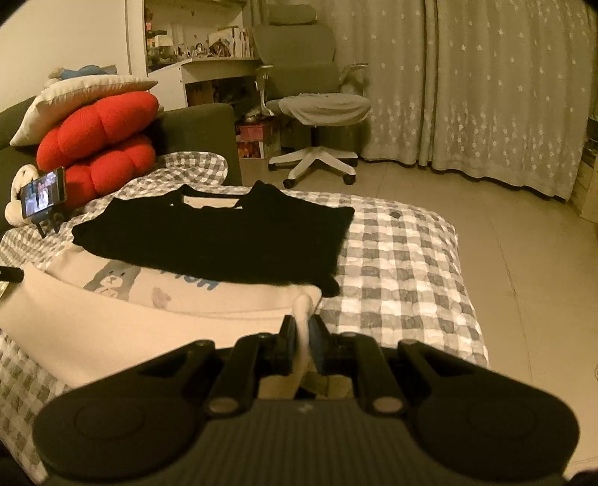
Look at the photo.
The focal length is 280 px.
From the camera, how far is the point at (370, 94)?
1.55 meters
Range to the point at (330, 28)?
1.35 meters
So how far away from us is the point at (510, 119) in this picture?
1.24 meters
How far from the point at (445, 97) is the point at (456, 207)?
0.72 meters
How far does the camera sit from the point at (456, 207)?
1.30 meters
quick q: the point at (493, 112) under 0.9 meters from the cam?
no
